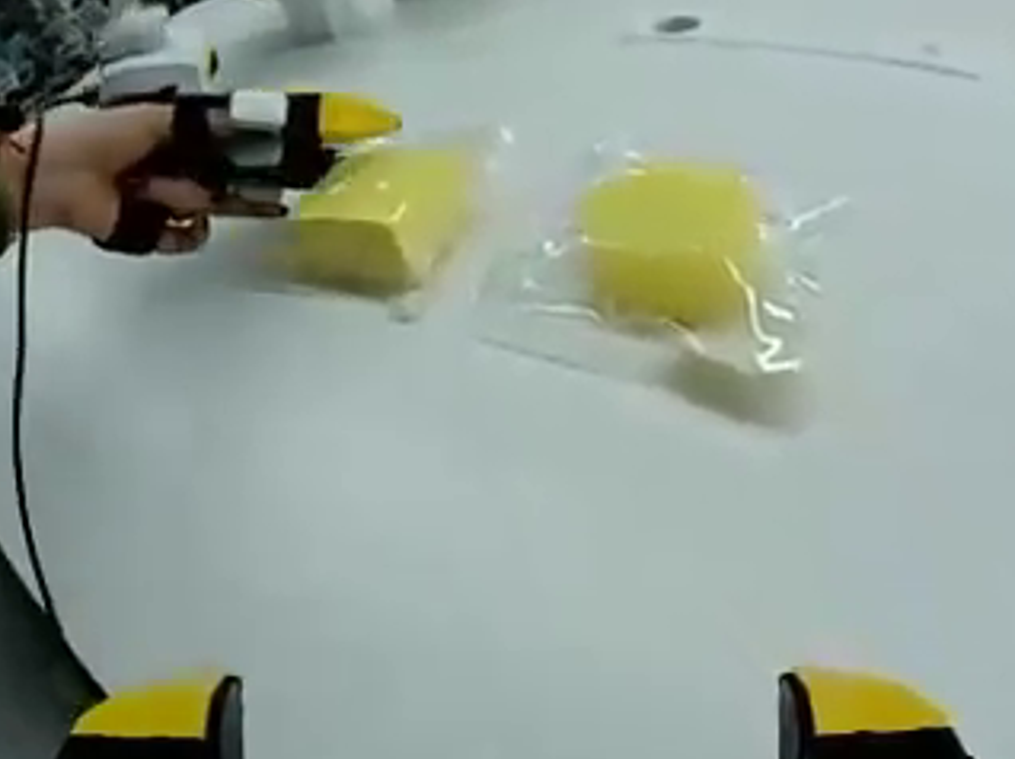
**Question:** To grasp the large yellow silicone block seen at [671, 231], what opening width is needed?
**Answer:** 0.072m

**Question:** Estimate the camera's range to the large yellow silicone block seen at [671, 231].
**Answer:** 0.267m

